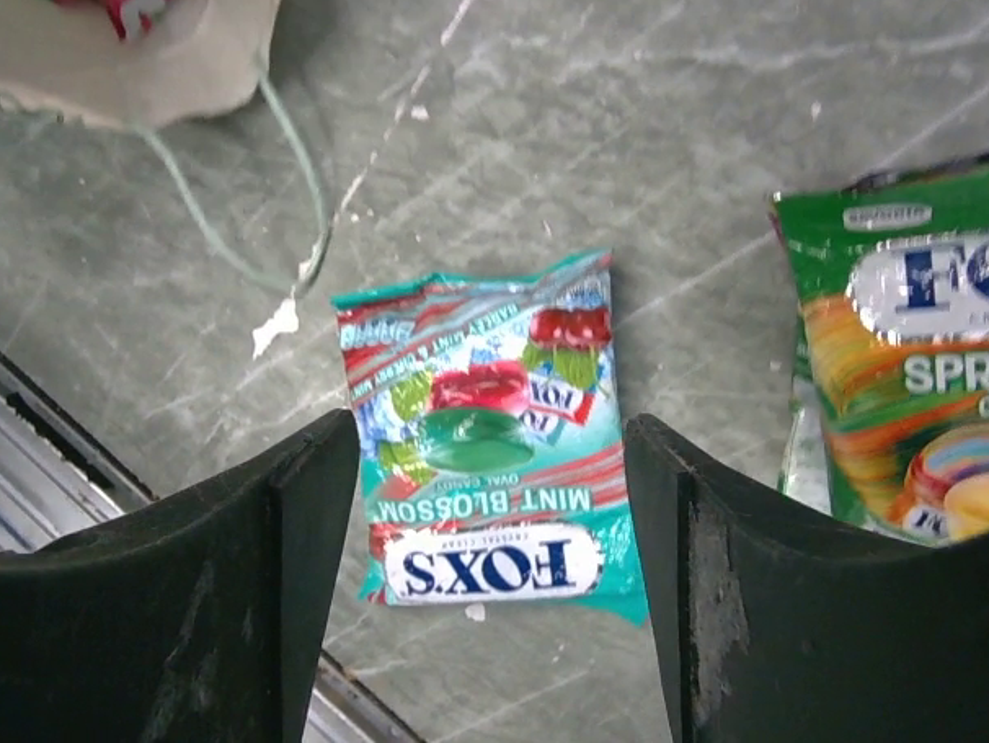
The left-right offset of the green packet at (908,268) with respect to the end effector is 12.0 centimeters to the right.
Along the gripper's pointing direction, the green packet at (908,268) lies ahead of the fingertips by 5.8 centimeters.
